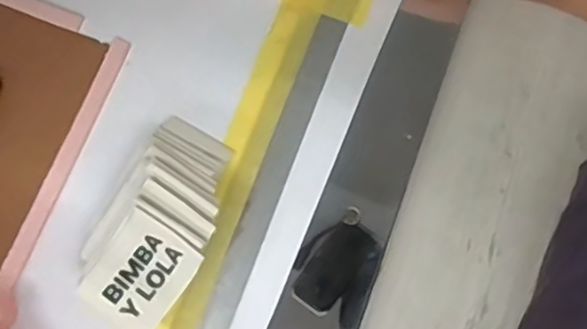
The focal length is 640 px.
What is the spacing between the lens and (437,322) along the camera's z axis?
0.35 meters

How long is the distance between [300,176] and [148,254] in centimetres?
9.3

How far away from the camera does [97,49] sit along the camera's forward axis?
0.36m

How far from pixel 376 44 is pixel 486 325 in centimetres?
16.7

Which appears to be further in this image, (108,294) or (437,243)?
(437,243)

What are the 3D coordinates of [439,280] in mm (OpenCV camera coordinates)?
(80, 64, 351)

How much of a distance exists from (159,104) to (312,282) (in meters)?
0.36

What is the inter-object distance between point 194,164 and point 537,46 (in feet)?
0.68

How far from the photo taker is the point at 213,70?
358 mm

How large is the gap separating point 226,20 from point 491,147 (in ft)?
0.55

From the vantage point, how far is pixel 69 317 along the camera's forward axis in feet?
1.10

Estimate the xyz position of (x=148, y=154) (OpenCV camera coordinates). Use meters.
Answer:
(-0.072, -0.005, 0.324)

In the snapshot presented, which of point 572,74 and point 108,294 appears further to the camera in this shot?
point 572,74

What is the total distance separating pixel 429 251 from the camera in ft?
1.16

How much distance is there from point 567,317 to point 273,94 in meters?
0.19

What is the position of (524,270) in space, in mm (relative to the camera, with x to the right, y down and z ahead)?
(128, 59, 350)

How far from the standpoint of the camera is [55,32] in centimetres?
36.4

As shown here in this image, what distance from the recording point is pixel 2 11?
0.37 meters

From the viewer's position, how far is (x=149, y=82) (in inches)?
14.14

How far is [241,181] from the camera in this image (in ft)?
1.13

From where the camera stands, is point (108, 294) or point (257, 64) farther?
point (257, 64)
